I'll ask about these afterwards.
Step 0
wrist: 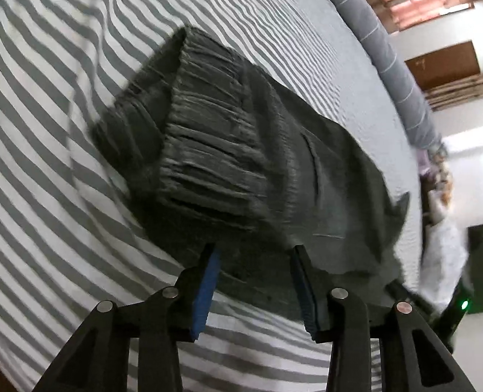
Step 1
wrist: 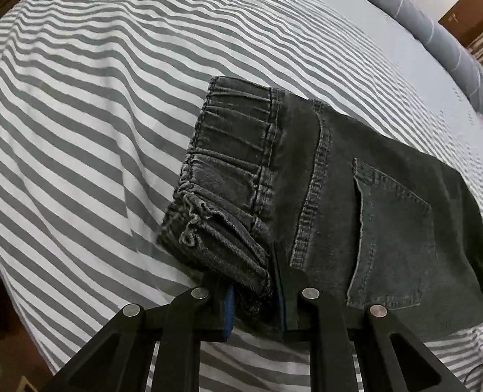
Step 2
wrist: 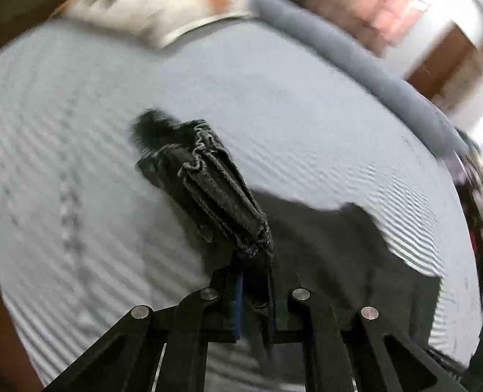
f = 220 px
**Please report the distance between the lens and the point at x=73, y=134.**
21.8 cm.

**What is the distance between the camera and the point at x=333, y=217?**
29.7 cm.

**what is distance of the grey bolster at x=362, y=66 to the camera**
78.6 cm.

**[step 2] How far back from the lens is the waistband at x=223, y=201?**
11.9 cm.

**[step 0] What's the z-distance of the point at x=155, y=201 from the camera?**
12.9 cm.

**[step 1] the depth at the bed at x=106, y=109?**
13.9 cm.

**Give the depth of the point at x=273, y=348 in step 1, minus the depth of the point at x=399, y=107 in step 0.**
-78.6 cm.

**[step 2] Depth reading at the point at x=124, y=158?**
23.5 cm.

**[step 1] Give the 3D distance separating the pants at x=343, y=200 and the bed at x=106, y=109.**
18.6 cm.

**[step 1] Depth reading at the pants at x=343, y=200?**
14.0 cm.

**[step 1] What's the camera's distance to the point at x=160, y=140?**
14.6 cm.

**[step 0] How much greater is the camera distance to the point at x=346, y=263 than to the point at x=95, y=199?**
14.1 cm.

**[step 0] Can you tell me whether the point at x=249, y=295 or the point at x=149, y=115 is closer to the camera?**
The point at x=149, y=115.

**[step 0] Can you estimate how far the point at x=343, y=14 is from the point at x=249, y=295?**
106.4 cm.

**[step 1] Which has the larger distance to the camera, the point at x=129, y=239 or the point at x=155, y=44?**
The point at x=155, y=44.

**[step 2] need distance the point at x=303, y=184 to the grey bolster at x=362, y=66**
86.9 cm.

